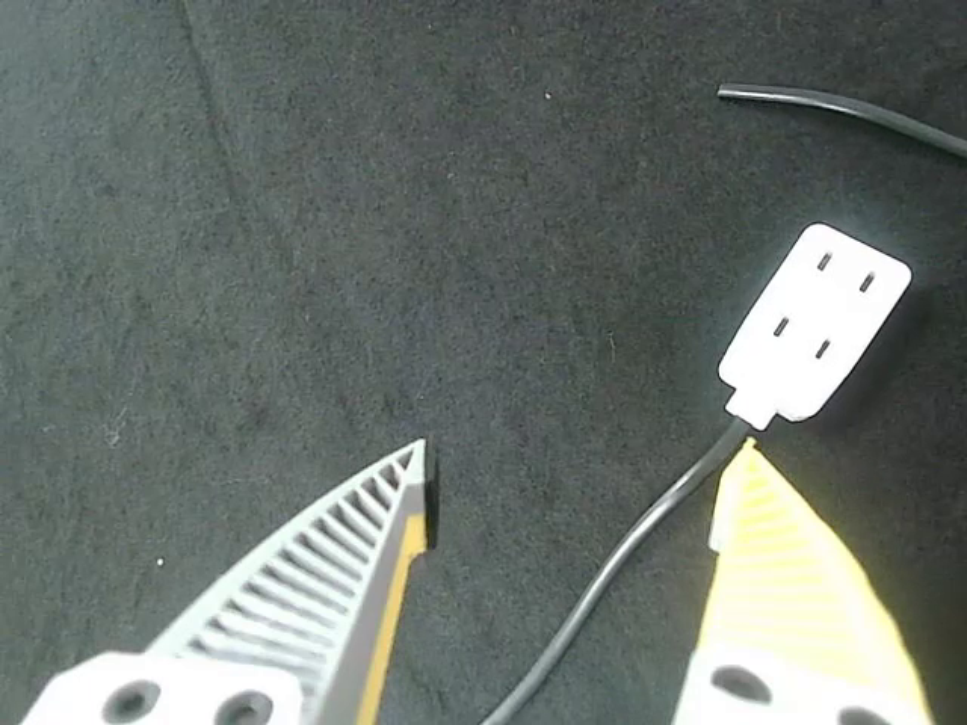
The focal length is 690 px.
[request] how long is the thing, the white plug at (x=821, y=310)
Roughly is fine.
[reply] 6 cm
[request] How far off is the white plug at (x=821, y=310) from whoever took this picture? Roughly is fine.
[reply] 19 cm
